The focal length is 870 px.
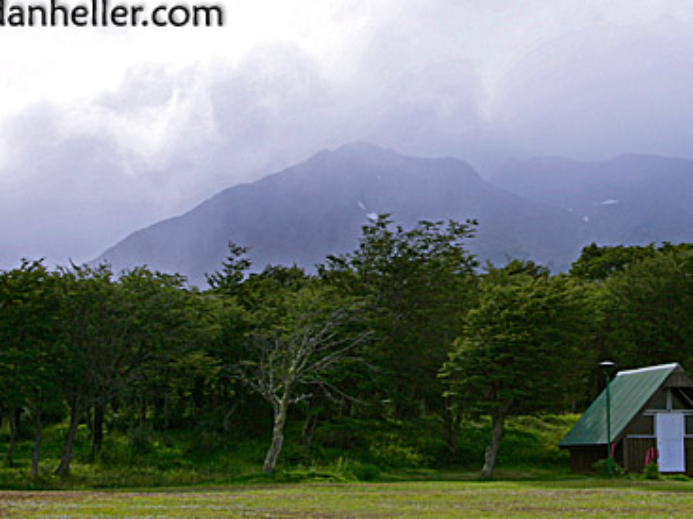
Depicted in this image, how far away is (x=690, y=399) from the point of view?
32.9 meters

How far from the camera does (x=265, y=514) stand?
15372mm

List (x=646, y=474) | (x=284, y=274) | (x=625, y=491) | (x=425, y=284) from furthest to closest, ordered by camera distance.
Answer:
(x=284, y=274) > (x=425, y=284) > (x=646, y=474) > (x=625, y=491)

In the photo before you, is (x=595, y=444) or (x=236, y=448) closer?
(x=595, y=444)

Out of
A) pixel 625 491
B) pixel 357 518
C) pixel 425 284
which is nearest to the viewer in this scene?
pixel 357 518

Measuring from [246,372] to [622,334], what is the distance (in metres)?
21.8

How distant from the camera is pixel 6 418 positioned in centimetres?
4659

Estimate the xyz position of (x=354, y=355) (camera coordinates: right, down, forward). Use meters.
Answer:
(0.39, 4.47, 40.81)

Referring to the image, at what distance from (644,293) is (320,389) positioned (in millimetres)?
20629

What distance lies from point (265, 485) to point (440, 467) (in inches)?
574

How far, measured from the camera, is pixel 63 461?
3178 centimetres

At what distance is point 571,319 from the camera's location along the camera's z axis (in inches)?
1396

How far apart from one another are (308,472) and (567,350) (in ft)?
38.9

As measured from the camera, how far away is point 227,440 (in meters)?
40.9

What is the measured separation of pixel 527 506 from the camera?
16.9m

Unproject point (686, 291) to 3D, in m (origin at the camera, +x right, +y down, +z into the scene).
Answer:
(19.69, 1.87, 48.75)

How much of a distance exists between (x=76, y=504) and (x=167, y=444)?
71.9 ft

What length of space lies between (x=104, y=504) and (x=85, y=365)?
622 inches

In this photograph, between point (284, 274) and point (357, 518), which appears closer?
point (357, 518)

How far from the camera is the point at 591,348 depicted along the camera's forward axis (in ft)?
166

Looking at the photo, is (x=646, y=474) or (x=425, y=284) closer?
(x=646, y=474)

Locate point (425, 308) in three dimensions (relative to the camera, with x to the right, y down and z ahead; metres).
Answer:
(4.01, 2.48, 43.92)

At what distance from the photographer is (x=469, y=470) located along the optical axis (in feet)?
128
